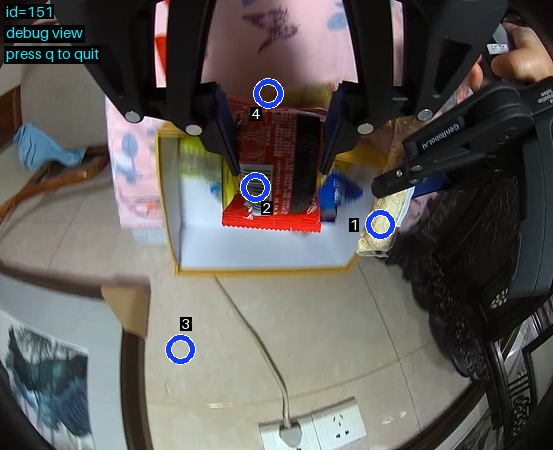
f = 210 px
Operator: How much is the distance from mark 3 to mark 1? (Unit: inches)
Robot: about 13.5 inches
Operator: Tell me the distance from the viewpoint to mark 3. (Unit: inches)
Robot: about 11.0 inches
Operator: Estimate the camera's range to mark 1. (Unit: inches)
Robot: about 6.9 inches
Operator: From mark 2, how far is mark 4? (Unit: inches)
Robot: about 8.7 inches
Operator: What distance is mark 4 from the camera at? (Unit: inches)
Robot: about 10.2 inches
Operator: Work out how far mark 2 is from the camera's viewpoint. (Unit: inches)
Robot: about 4.4 inches
